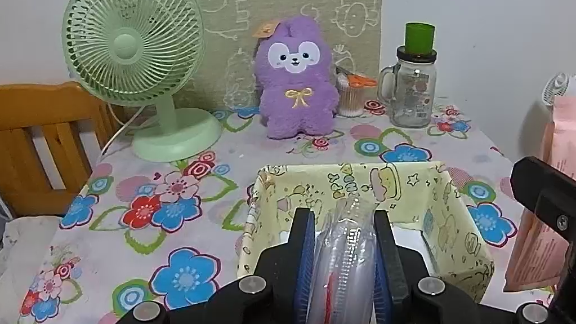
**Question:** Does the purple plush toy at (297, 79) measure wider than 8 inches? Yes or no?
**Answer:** no

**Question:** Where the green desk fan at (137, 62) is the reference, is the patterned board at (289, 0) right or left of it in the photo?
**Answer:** right

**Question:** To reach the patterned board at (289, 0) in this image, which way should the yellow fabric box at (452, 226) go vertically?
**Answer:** up

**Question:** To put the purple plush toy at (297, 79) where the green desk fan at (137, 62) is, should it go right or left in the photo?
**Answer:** left

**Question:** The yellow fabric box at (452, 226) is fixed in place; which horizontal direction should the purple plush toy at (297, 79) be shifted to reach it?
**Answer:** right

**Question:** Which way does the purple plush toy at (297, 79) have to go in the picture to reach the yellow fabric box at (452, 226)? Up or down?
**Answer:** down

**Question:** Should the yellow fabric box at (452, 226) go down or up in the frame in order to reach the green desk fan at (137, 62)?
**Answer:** up

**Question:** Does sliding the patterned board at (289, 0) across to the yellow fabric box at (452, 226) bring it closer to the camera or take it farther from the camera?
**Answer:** closer

